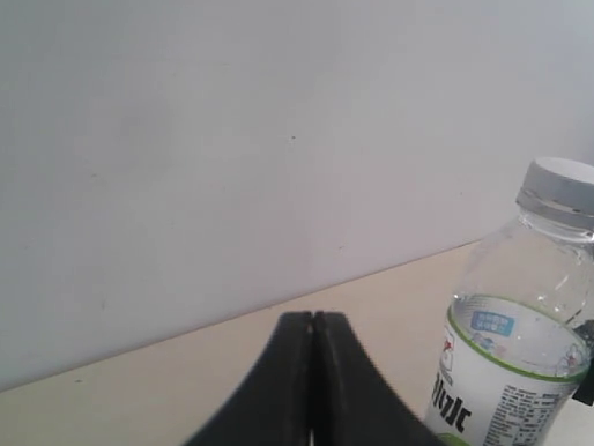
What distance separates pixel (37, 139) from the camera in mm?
The estimated depth of pixel (37, 139) from the camera is 336 mm.
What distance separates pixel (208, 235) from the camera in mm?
The estimated depth of pixel (208, 235) from the camera is 455 mm.
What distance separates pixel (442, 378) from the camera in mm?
The estimated depth of pixel (442, 378) from the camera is 299 mm.
